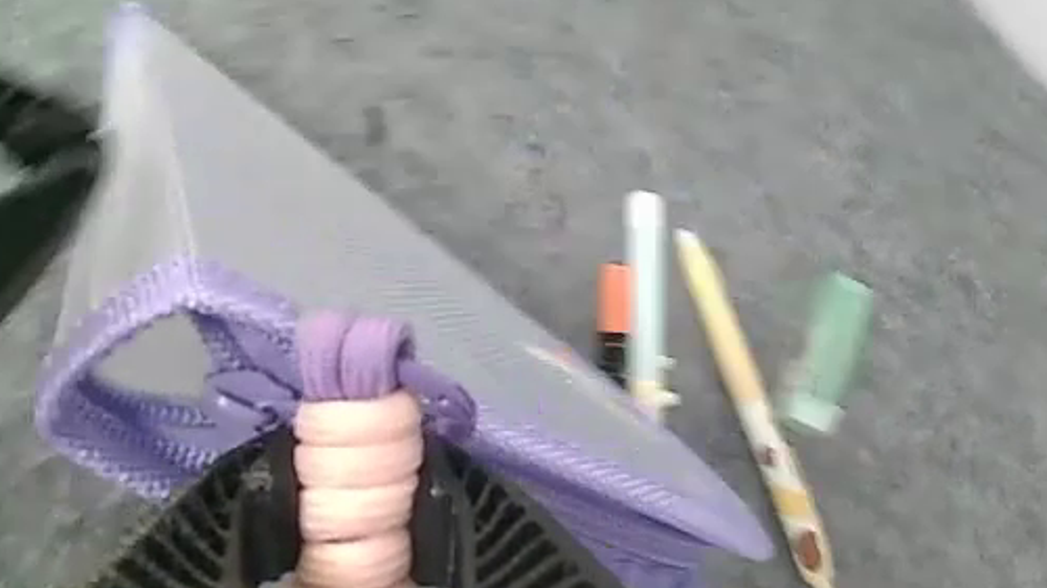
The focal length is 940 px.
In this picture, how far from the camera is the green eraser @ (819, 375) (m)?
0.345 meters
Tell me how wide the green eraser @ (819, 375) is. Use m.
0.022 meters
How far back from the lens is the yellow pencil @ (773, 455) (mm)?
342 millimeters
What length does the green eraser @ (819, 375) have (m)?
0.060 meters
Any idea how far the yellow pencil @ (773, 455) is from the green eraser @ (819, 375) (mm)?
34 millimeters
